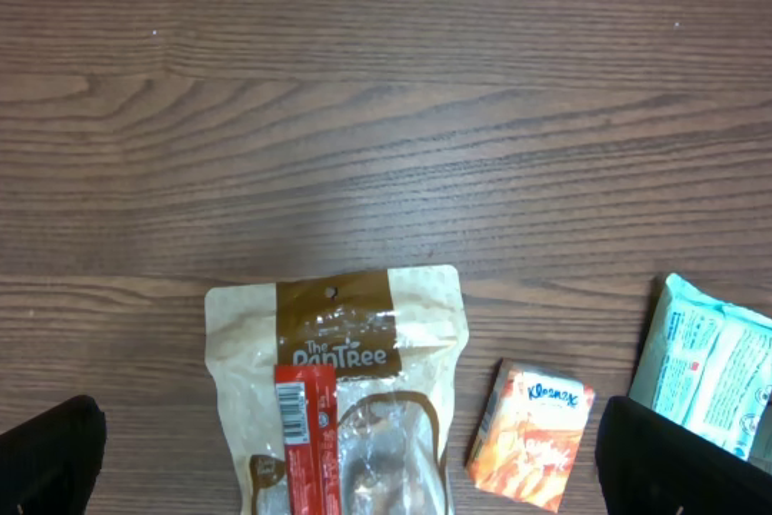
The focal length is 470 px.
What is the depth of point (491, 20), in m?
0.29
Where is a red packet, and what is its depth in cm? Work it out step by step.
Pixel: (305, 384)
Endpoints: (284, 440), (336, 438)
Apparent span = √((336 - 284)² + (440 - 438)²) = 52 px
Actual span ≈ 2.8 cm
Distance from the camera = focal length · actual span / apparent span = 470 · 2.8 / 52 = 25.3 cm
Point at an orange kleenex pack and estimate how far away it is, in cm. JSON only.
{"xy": [539, 402], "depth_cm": 26.4}
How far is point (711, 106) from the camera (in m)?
0.29
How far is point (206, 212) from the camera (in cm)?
28.6
